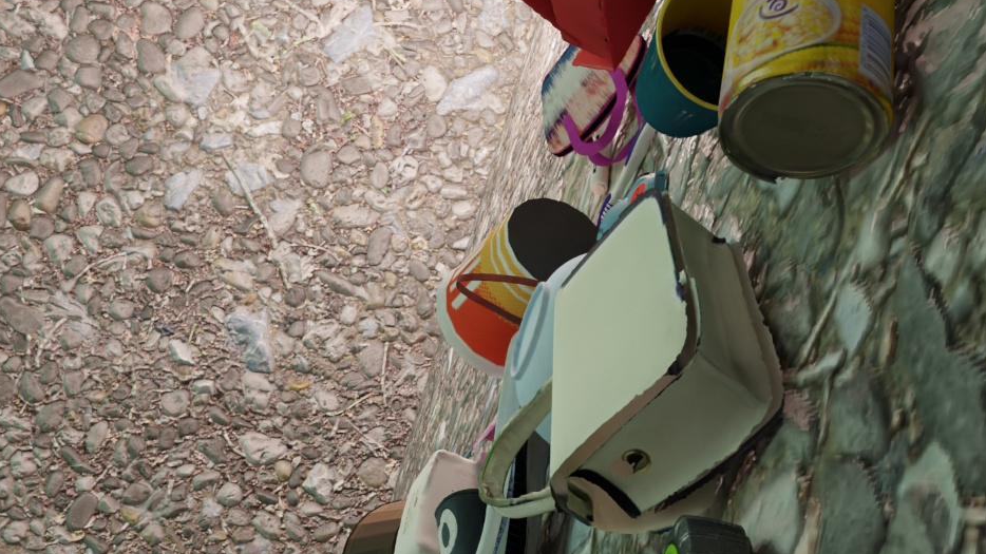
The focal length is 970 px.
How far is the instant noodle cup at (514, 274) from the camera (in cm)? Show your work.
Opposite edges: (564, 202), (456, 353)
True span: about 15.9 cm
Span in pixels = sqrt((564 - 456)^2 + (353 - 202)^2) = 186 px
Distance = focal length * true span / span in pixels = 970 * 15.9 / 186 = 82.9 cm
